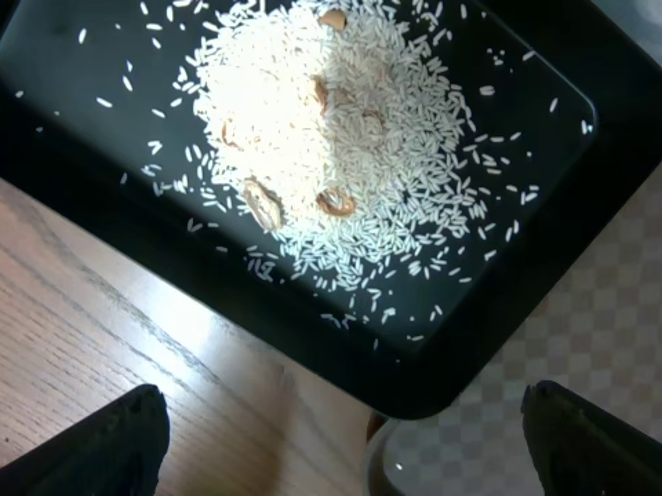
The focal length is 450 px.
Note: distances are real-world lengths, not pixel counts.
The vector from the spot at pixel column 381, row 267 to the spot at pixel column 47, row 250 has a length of seventeen centimetres.
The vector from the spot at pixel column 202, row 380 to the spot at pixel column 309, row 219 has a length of eleven centimetres.
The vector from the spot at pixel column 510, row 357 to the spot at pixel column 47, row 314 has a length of twenty-five centimetres.
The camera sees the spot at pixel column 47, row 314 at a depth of twenty-four centimetres.
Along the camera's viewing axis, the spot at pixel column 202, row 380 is twenty-five centimetres out.
